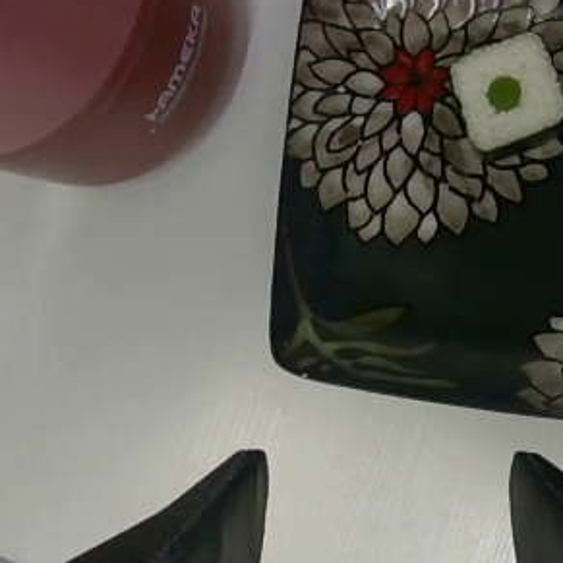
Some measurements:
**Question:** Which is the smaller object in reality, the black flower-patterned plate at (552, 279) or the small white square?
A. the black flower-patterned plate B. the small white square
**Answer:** B

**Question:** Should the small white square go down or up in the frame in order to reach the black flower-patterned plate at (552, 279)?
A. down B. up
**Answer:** A

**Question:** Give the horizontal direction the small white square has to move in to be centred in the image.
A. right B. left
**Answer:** B

